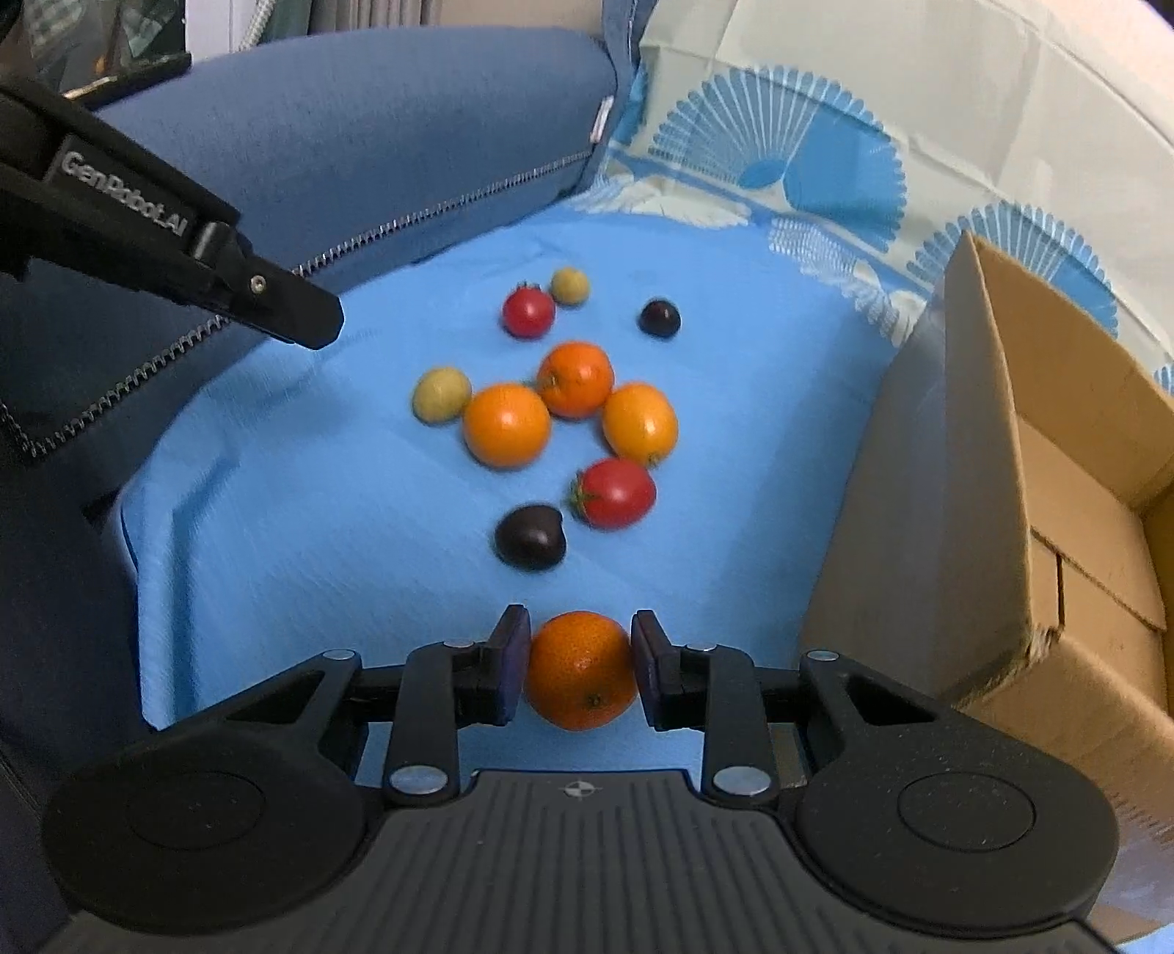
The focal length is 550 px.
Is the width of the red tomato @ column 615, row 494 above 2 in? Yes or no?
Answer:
no
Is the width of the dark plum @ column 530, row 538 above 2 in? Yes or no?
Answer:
no
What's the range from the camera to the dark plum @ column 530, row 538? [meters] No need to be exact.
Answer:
It's 0.21 m away.
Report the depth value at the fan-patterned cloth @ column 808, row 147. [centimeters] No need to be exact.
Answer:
I'd say 44 cm.
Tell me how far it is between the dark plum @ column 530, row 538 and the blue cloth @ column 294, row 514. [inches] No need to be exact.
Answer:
I get 4 in.
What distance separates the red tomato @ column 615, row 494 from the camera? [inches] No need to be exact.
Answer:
9 in from the camera.
